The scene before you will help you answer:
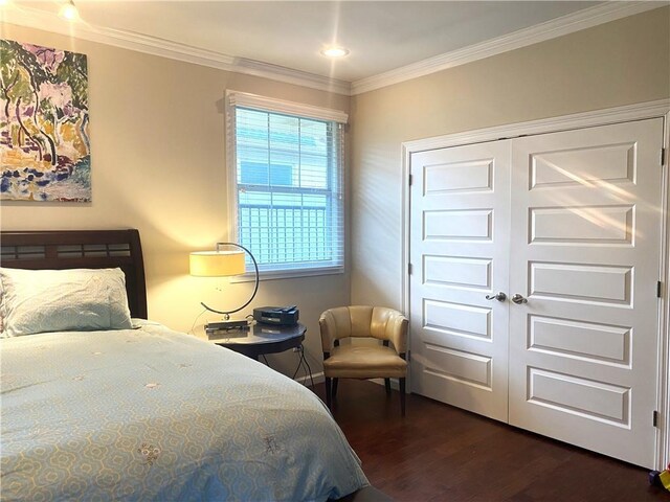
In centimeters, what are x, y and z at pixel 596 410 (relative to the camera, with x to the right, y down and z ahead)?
(156, 95, 293)

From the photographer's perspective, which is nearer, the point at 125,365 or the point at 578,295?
the point at 125,365

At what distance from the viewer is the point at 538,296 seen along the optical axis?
3.18m

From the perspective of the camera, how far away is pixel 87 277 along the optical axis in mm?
2680

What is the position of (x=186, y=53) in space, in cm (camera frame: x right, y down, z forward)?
(-103, -138, 343)

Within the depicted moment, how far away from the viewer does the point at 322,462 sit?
155cm

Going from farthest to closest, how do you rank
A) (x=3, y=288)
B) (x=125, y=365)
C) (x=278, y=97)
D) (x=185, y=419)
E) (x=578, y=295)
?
(x=278, y=97) > (x=578, y=295) > (x=3, y=288) > (x=125, y=365) > (x=185, y=419)

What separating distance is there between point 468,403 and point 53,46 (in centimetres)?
361

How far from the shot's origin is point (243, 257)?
132 inches

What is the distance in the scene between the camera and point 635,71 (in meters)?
2.72

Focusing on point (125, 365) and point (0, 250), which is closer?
point (125, 365)

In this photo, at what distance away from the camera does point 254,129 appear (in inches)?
150

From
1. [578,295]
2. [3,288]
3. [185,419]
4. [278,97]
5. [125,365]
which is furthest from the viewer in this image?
[278,97]

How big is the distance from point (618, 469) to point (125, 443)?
2.71 meters

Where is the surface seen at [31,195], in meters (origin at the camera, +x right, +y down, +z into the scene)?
(-1.77, -0.33, 2.87)

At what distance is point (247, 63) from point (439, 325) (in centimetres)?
248

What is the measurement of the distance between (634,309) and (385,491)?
1706mm

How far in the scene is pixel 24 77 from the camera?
2828 mm

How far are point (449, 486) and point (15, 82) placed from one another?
129 inches

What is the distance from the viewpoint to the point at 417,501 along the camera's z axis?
2461 mm

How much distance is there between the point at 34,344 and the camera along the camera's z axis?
2180 mm

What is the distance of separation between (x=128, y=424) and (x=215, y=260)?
194 cm
